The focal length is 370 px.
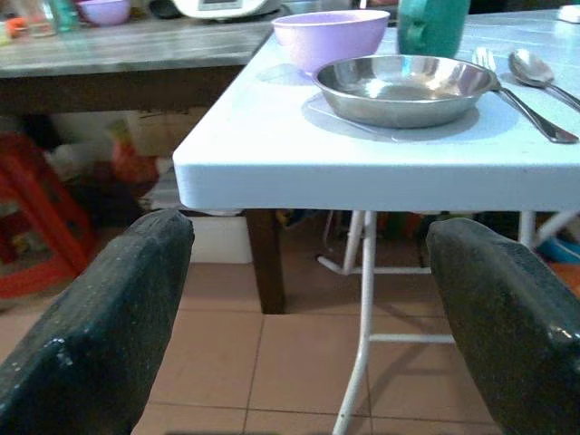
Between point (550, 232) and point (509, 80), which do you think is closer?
point (509, 80)

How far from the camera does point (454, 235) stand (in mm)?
89

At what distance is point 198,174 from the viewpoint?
0.881 ft

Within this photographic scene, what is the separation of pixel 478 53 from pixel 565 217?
16.30 inches

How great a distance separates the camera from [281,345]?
3.123ft

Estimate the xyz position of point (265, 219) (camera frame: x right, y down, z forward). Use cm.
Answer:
(-6.3, 1.5, 85.2)

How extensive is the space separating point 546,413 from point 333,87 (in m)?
0.34

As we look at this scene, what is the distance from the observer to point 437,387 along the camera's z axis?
0.84 metres

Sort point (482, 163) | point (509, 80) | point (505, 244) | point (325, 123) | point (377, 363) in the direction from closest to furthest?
point (505, 244) → point (482, 163) → point (325, 123) → point (509, 80) → point (377, 363)

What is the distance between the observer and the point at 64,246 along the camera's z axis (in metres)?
1.08

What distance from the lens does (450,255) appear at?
90mm

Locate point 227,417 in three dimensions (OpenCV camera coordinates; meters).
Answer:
(-0.148, 0.460, 0.825)

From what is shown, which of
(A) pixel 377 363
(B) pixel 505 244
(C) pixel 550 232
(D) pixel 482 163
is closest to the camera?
(B) pixel 505 244

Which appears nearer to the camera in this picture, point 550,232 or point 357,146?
point 357,146

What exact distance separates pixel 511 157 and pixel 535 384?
22.2 centimetres

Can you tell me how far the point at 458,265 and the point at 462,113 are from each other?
268mm

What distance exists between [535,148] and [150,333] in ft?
0.91

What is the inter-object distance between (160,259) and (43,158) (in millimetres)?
1215

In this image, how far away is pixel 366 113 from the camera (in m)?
0.29

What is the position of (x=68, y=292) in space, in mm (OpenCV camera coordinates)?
(-38, 13, 62)

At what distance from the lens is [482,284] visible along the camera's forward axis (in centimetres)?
7.5

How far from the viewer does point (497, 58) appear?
485 millimetres

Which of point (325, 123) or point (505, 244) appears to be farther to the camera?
point (325, 123)
